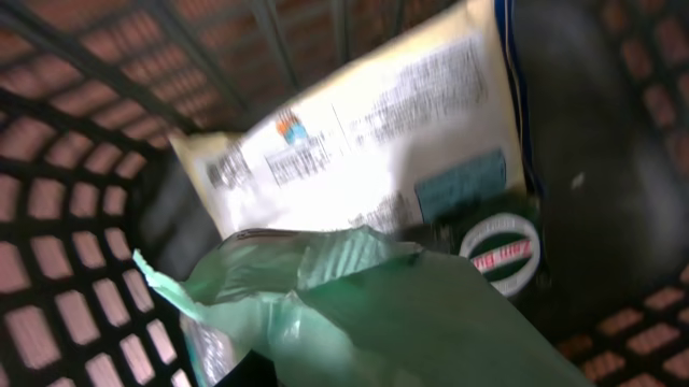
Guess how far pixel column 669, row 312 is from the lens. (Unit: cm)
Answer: Roughly 22.1 centimeters
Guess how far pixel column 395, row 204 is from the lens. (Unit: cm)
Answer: Roughly 21.7 centimeters
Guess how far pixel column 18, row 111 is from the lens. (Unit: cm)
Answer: Roughly 14.4 centimeters
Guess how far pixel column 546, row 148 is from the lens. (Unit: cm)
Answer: Roughly 25.4 centimeters
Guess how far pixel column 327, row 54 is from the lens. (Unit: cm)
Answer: Roughly 20.5 centimeters
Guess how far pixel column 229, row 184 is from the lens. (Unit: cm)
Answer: Roughly 20.2 centimeters
